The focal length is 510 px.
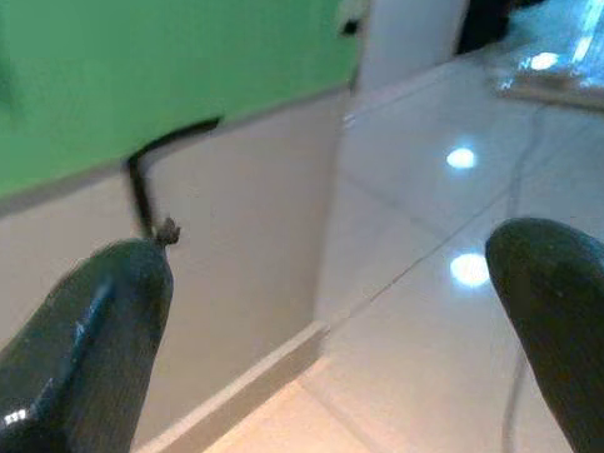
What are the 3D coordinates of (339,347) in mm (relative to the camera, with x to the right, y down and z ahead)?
(67, 217, 938)

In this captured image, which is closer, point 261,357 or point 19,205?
point 19,205

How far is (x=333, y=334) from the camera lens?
3.129 feet

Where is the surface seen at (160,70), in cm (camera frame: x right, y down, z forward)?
(-10.3, -11.3, 36.5)

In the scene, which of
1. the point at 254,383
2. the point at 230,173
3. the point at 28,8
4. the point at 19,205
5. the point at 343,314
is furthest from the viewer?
the point at 343,314

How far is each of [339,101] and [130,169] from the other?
24.3 centimetres

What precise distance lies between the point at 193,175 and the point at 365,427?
58.1 cm

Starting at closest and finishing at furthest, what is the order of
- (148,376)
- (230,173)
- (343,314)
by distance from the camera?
(148,376) < (230,173) < (343,314)

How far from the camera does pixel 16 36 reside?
287 millimetres

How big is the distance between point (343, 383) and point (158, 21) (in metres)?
0.71

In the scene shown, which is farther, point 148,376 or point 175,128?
point 175,128

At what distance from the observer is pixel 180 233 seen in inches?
18.97

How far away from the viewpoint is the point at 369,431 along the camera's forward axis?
0.85 m

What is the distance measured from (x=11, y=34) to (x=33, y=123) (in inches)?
2.27

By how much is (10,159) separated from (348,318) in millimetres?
743

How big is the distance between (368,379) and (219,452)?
0.899 ft

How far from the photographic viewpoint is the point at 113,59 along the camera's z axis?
1.099ft

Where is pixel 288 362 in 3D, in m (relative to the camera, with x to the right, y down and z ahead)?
(-0.022, 0.215, 0.827)

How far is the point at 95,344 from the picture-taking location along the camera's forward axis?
6.7 centimetres

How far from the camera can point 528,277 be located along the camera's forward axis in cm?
8.8

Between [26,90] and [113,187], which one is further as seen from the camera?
[113,187]

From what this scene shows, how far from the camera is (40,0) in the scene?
0.938ft

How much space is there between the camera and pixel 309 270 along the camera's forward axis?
2.459 feet
